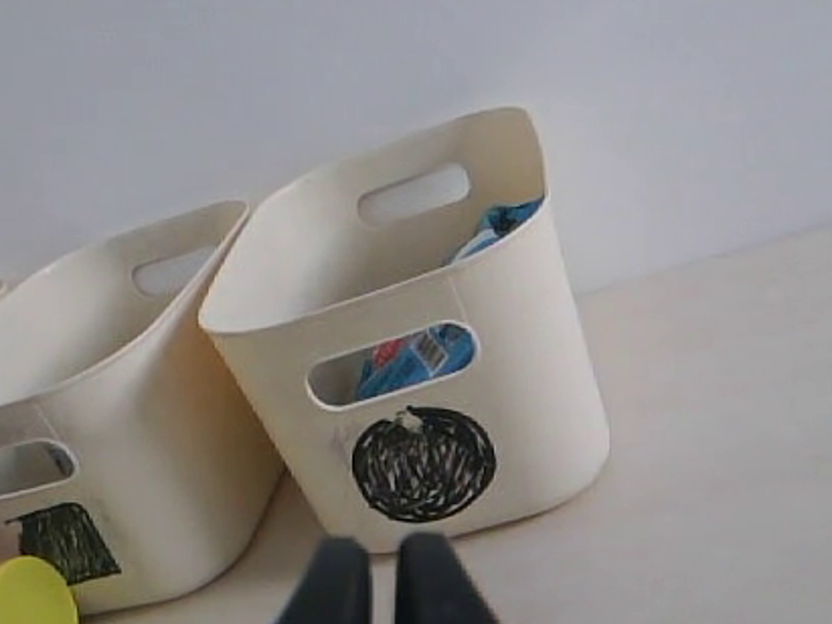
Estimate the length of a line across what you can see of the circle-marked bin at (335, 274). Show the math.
Physical span ≈ 16.0 cm
Edge pixels: (238, 381), (572, 297)
Span in the image = sqrt((572 - 238)^2 + (381 - 297)^2) = 344 px
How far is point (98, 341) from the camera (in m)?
0.708
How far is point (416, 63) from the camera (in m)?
0.618
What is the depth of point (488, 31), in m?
0.602
